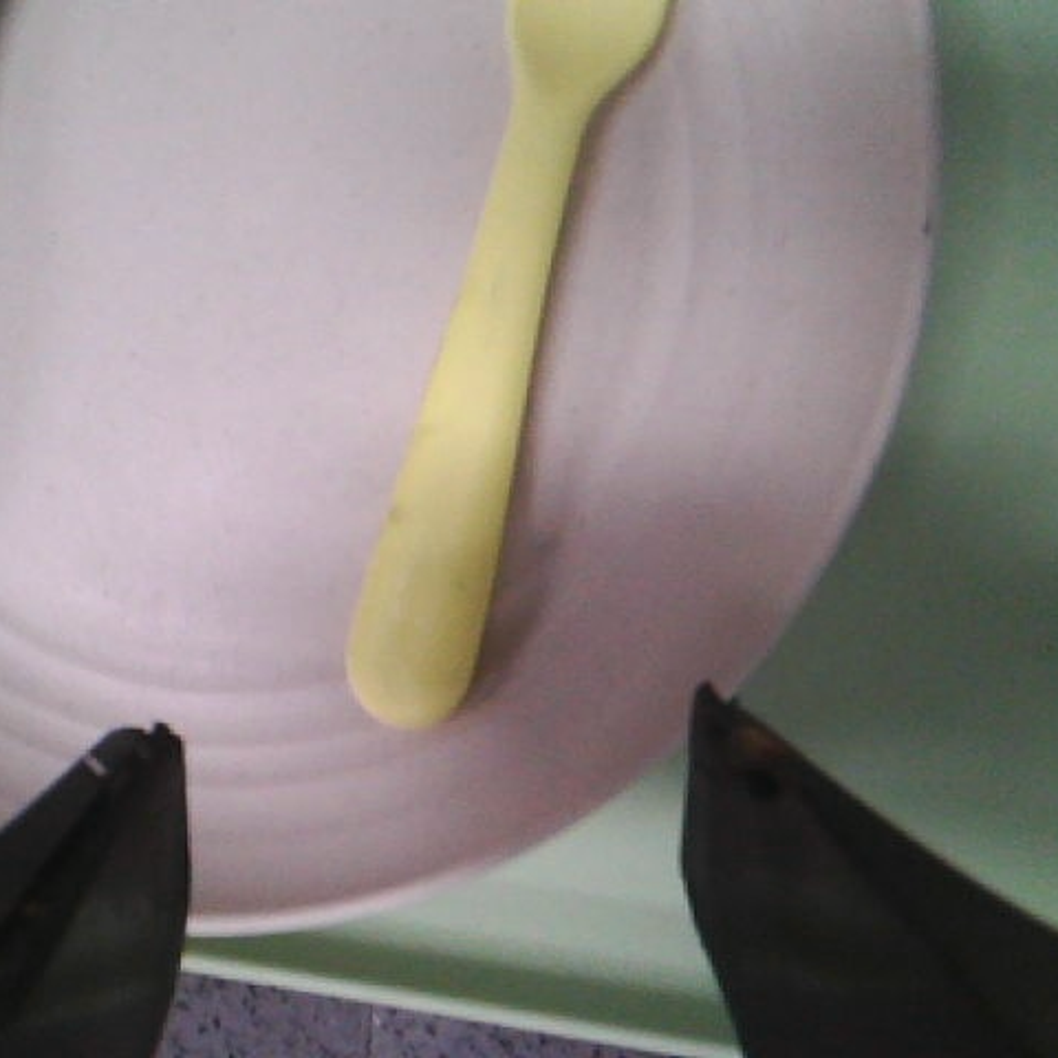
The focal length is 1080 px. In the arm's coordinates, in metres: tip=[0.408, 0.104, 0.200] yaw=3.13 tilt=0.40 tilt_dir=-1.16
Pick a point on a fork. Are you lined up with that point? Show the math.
Fork: pixel (426, 594)
Spot straight below the gripper: (499, 695)
Error right in the picture ≈ -0.012 m
Error up in the picture ≈ 0.017 m
Picture right, in the arm's axes = (cos(yaw), sin(yaw)) = (cos(3.13), sin(3.13)) = (-1.000, 0.012)
Picture up, in the arm's axes = (-sin(yaw), cos(yaw)) = (-0.012, -1.000)
Move = error right * picture right + error up * picture up = -0.012 * (-1.000, 0.012) + 0.017 * (-0.012, -1.000) = (0.012, -0.017) m
Target = tip + move = (0.408, 0.104) + (0.012, -0.017) = (0.420, 0.087) m
Distance to move = sqrt(0.012^2 + (-0.017)^2) = 0.021 m
Lined up (within 0.02 m)? 0.021 >= 0.02, so no
